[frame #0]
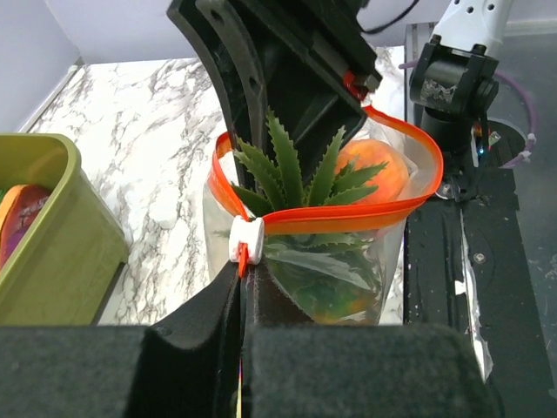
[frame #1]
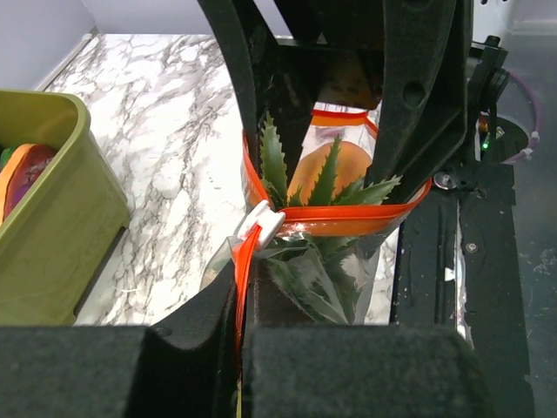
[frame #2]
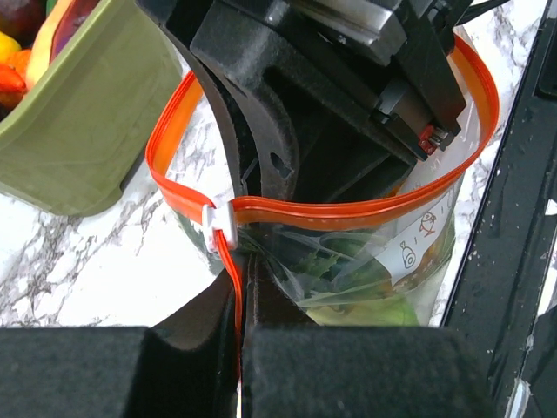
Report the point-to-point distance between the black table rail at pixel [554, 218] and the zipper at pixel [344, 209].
311 mm
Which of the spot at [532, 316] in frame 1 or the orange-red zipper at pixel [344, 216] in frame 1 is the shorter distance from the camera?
The orange-red zipper at pixel [344, 216] in frame 1
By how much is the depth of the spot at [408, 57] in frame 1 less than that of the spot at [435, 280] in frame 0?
290 mm
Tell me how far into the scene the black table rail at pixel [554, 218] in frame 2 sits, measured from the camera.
345 mm
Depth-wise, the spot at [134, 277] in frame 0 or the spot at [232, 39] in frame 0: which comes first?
The spot at [232, 39] in frame 0
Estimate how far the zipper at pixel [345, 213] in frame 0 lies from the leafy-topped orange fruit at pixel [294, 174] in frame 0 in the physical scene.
43 mm
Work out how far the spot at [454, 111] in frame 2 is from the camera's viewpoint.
123 mm
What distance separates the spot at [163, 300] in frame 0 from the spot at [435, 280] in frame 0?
316 mm
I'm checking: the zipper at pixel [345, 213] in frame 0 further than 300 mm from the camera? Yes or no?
No
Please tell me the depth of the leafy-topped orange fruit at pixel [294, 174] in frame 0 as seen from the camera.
184 mm
